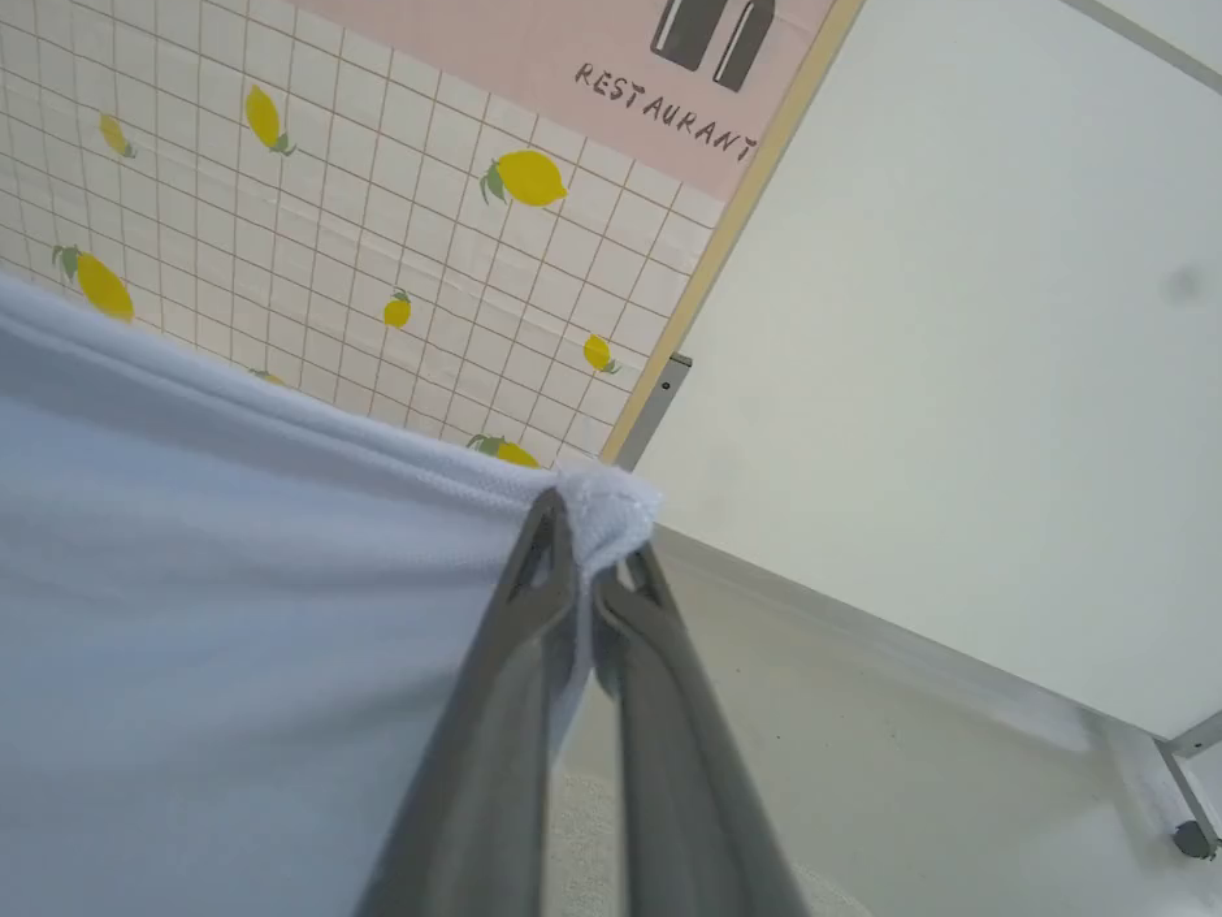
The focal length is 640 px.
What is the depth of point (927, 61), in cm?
65.4
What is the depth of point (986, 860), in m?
0.92
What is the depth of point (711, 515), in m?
1.04
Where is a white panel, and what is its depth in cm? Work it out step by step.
Pixel: (1030, 372)
Opposite edges: (964, 653), (1207, 85)
Apparent size = sqrt((1207 - 964)^2 + (653 - 85)^2) = 618 px
True size ≈ 85.1 cm
Distance = focal length * true size / apparent size = 640 * 85.1 / 618 = 88.1 cm
